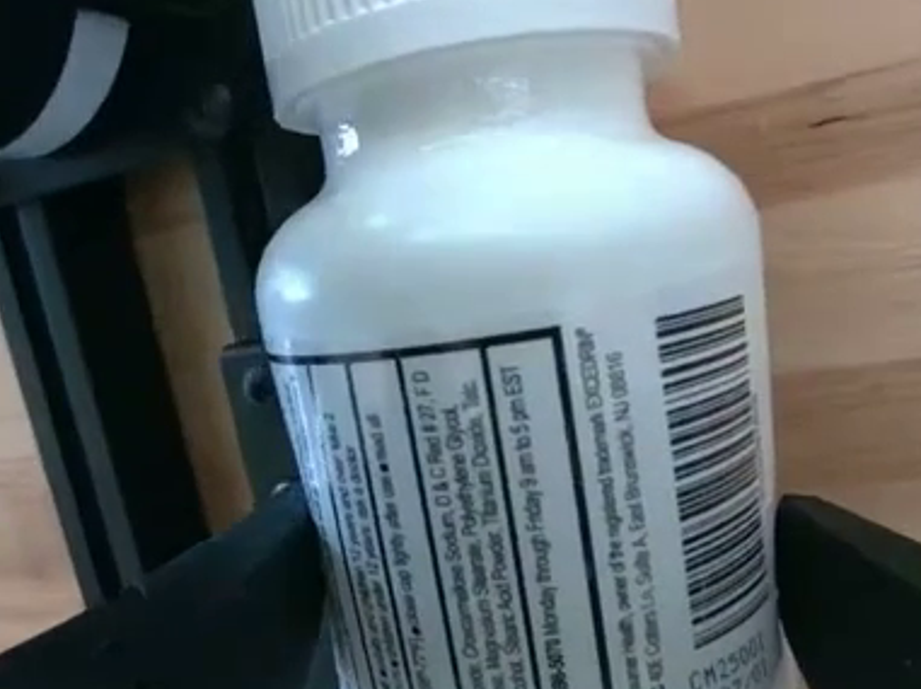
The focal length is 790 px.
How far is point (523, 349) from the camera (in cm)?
7.6
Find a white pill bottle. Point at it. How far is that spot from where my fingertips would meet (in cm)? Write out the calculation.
Where the fingertips would meet: pixel (553, 522), depth ≈ 11.0 cm
White pill bottle: pixel (511, 402), depth ≈ 7.7 cm
Forward = object depth − fingertip depth = 7.7 − 11.0 = -3.3 cm
Right of the fingertips ≈ -0.7 cm
Down from the fingertips ≈ -1.7 cm
Total distance = √(forward² + right² + down²) = √((-3.3)² + (-0.7)² + (-1.7)²) = 3.8 cm
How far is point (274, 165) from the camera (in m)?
0.12
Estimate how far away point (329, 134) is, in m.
0.09
